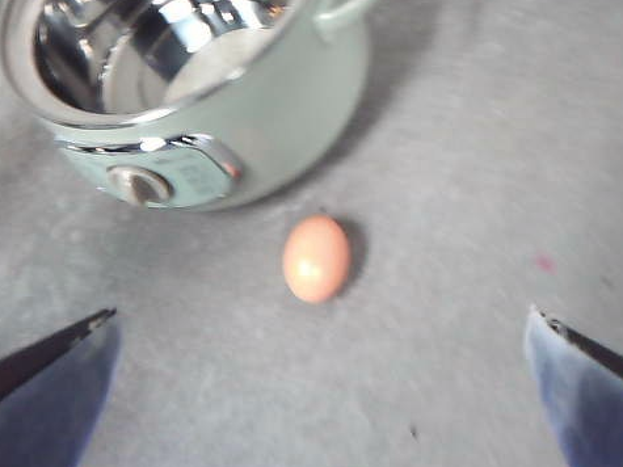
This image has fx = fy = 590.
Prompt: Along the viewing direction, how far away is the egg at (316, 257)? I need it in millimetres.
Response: 380 millimetres

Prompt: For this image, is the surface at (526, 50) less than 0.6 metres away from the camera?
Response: yes

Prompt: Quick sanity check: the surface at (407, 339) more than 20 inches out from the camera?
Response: no

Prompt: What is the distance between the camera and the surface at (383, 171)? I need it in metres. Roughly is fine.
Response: 0.43 metres

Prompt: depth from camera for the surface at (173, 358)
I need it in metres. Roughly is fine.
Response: 0.42 metres

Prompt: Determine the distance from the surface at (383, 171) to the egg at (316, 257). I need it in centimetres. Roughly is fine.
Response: 9 centimetres

